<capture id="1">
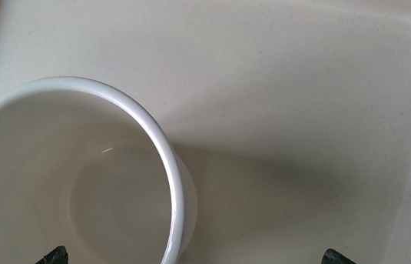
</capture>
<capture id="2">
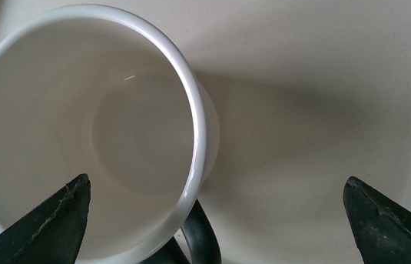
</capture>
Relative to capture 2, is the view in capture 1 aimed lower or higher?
higher
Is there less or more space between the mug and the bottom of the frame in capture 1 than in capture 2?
less
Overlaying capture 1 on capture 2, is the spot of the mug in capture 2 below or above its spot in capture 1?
above
